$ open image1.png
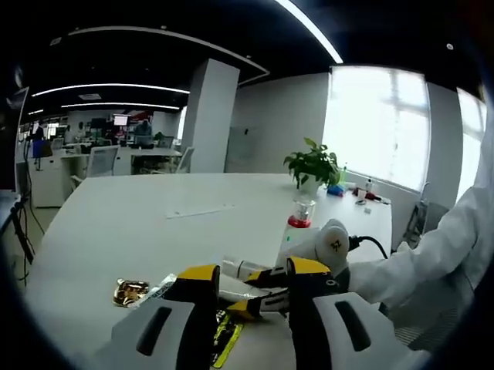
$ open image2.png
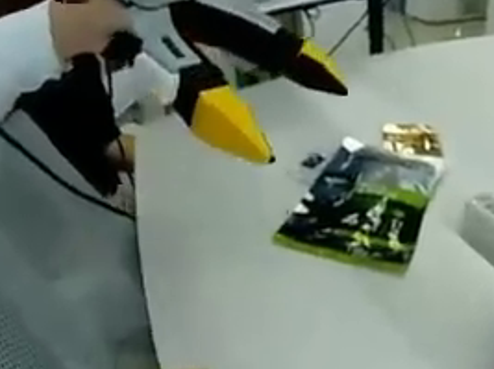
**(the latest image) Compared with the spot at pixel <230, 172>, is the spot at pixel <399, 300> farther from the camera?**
No.

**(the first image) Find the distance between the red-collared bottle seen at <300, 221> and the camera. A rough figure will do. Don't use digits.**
Twenty-eight centimetres.

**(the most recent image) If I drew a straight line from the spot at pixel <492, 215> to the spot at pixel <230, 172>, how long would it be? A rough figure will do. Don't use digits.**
Twenty-eight centimetres.

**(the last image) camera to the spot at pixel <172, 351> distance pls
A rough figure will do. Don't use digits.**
Twenty-seven centimetres.

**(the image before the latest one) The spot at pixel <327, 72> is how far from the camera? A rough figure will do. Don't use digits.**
Two hundred eighteen centimetres.

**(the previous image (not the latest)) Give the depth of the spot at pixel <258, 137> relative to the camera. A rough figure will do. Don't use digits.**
Three hundred forty-one centimetres.

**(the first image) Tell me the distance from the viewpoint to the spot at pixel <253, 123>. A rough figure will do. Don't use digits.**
Three hundred fifty-two centimetres.

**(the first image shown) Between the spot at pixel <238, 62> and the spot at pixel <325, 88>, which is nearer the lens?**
The spot at pixel <325, 88>.

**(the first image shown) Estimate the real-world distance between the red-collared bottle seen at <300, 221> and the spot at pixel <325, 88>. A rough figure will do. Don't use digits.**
Two hundred ninety-three centimetres.

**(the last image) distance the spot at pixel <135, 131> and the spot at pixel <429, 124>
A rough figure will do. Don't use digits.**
Forty-four centimetres.

